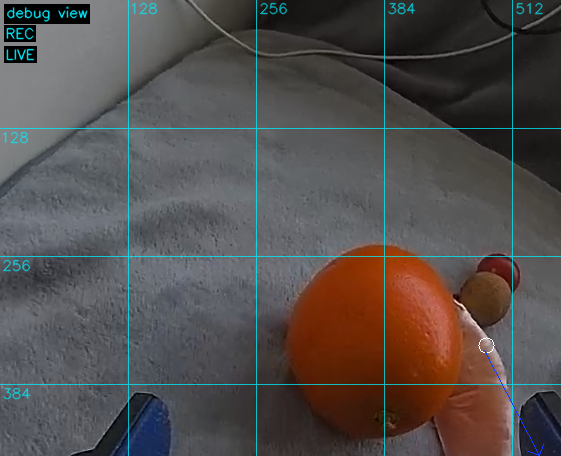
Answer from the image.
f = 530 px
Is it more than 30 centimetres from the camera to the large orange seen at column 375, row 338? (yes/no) no
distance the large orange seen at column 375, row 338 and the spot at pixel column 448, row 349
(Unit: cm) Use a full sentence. Going straight from the large orange seen at column 375, row 338 to the spot at pixel column 448, row 349 covers 2.9 centimetres.
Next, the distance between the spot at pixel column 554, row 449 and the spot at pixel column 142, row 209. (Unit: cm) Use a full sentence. Between the spot at pixel column 554, row 449 and the spot at pixel column 142, row 209, the distance is 19.4 centimetres.
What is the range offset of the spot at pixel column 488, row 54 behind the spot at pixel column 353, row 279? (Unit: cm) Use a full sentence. In this image, the spot at pixel column 488, row 54 is behind the spot at pixel column 353, row 279 by roughly 21.4 centimetres.
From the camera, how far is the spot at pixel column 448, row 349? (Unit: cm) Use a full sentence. The spot at pixel column 448, row 349 lies at roughly 16.9 centimetres from the camera.
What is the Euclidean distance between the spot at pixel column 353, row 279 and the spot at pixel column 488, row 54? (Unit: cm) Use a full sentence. From the spot at pixel column 353, row 279 to the spot at pixel column 488, row 54 it is 30.3 centimetres.
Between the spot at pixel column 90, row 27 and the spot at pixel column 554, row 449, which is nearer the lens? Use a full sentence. Checking the spot at pixel column 554, row 449 against the spot at pixel column 90, row 27, the one with less depth is the spot at pixel column 554, row 449.
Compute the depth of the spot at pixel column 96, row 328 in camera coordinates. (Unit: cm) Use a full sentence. From the viewpoint of this photo, the spot at pixel column 96, row 328 is 18.4 centimetres away.
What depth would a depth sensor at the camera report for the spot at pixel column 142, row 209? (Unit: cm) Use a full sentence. In camera coordinates, the spot at pixel column 142, row 209 has a depth of 23.2 centimetres.
